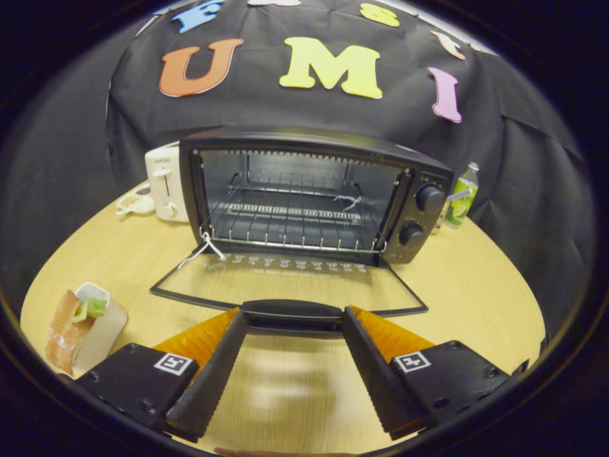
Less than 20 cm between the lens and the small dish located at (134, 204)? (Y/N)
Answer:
N
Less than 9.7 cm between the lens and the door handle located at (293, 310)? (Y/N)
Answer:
N
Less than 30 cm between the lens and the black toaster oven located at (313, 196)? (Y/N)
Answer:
N
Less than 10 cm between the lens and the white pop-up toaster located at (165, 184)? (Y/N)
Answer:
N
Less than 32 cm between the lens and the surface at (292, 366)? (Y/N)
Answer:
Y
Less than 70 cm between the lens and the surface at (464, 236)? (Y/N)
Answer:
Y
